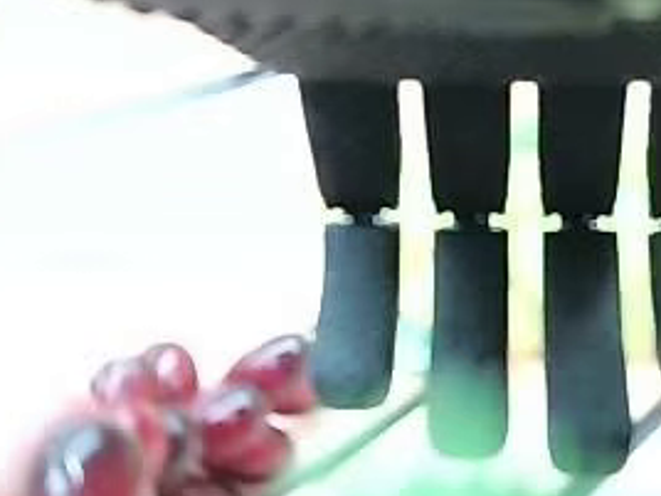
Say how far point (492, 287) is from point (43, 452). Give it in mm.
117 millimetres

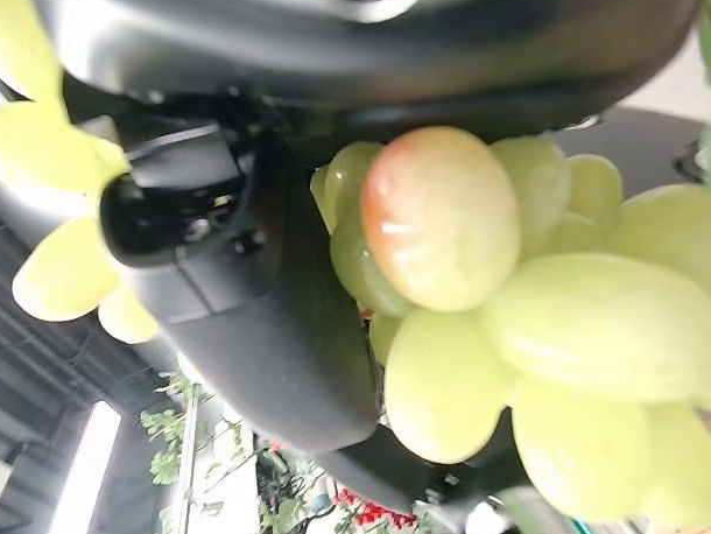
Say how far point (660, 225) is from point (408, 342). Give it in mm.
51 millimetres

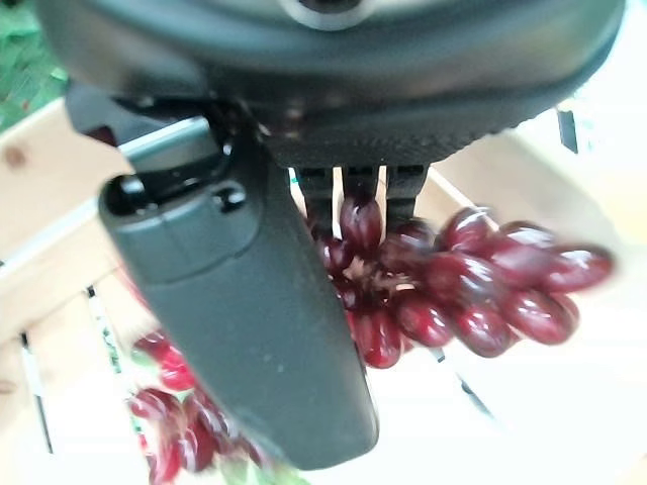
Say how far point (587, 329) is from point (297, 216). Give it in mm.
142 millimetres

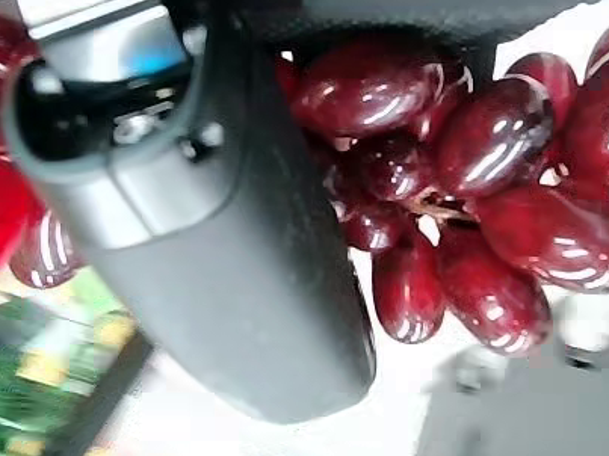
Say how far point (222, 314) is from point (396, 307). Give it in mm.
51 millimetres

